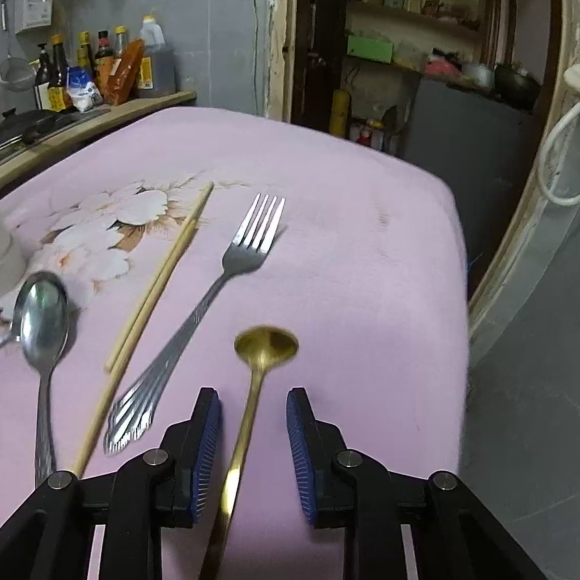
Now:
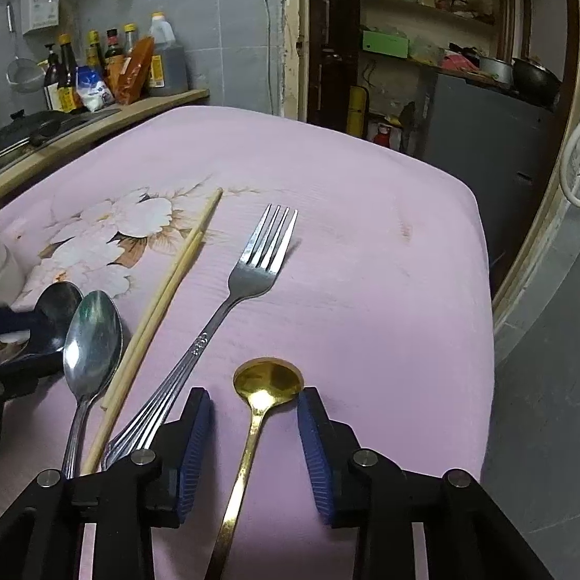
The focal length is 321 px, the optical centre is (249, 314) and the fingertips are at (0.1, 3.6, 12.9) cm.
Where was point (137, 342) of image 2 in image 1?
[139, 313]
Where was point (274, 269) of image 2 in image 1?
[264, 250]
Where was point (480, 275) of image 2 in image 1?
[453, 258]
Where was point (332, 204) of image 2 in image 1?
[316, 196]
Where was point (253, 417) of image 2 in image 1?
[252, 377]
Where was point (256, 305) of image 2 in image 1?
[248, 280]
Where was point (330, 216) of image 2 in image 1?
[315, 206]
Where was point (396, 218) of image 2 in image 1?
[375, 208]
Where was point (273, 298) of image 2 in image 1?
[264, 274]
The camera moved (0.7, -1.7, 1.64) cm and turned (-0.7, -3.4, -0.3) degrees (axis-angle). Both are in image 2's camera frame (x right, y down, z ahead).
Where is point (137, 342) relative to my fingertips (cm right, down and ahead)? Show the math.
In image 1: (139, 313)
Lens distortion: small
Corrected for the turn = (139, 313) rotated by (0.7, 3.4, 0.3) degrees = (160, 309)
Disparity in y = 309 - 342 = -33 px
Pixels from centre = 309 - 314 = -5 px
Depth = (focal length · move down - pixels from centre · move ahead) / disparity = (321 · (-1.7) - (-5) · 1.64) / (-33) = (-545.7 - (-8.2)) / (-33) = -537.5 / (-33) = 16.3 cm
Right of the camera ≈ -6.0 cm
Down from the camera ≈ 1.5 cm
From the fingertips = (right, down, depth) - fingertips = (-6.0, 1.5, 16.3) - (0.1, 3.6, 12.9) = (-6.1, -2.1, 3.4) cm
Between the fingers? no
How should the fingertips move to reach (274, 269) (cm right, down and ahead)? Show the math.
In image 1: (264, 250)
Lens distortion: small
Corrected for the turn = (264, 250) rotated by (0.7, 3.4, 0.3) degrees = (284, 246)
Disparity in y = 246 - 269 = -23 px
Pixels from centre = 246 - 314 = -68 px
Depth = (focal length · move down - pixels from centre · move ahead) / disparity = (321 · (-1.7) - (-68) · 1.64) / (-23) = (-545.7 - (-111.52)) / (-23) = -434.18 / (-23) = 18.9 cm
Right of the camera = (x - centre x) · depth / focal length = (274 - 249) · 18.9 / 321 = 1.5 cm
Down from the camera = (y - centre y) · depth / focal length = (269 - 314) · 18.9 / 321 = -2.6 cm
From the fingertips = (right, down, depth) - fingertips = (1.5, -2.6, 18.9) - (0.1, 3.6, 12.9) = (1.4, -6.2, 6.0) cm
Between the fingers? no
